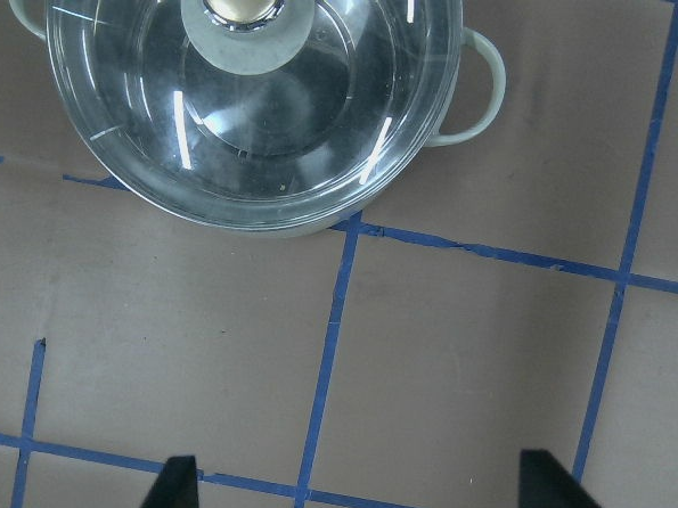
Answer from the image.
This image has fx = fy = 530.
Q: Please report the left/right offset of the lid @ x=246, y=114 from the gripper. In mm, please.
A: 66 millimeters to the left
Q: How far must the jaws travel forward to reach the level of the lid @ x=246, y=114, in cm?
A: 26.7 centimeters
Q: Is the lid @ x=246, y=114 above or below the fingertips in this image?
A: above
